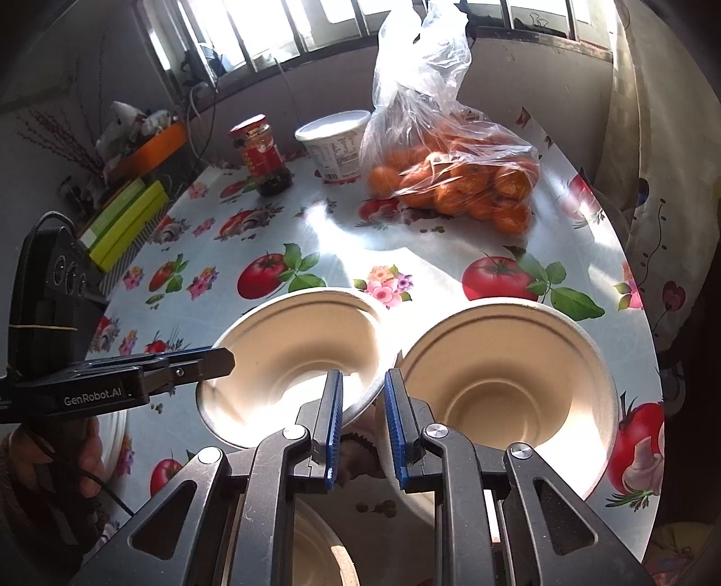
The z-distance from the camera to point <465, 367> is 162 millimetres.
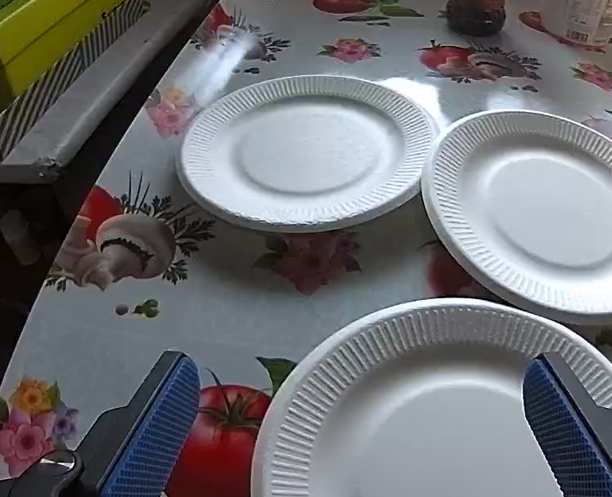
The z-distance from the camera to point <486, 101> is 379 millimetres.
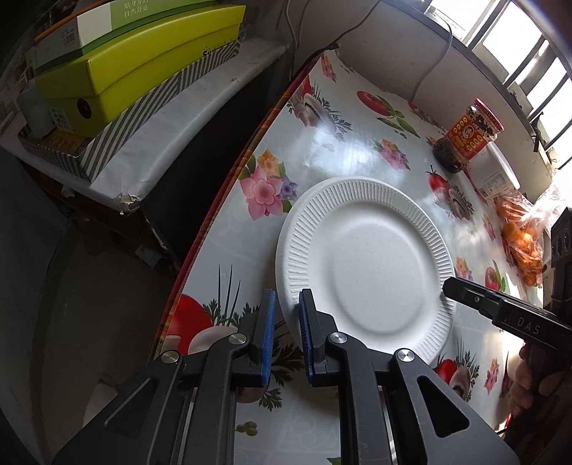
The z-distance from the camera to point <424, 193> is 228 millimetres.
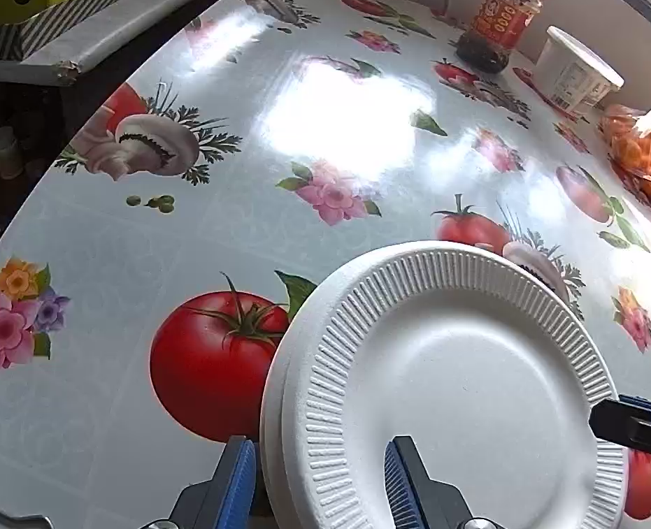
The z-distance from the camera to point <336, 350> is 150 millimetres.
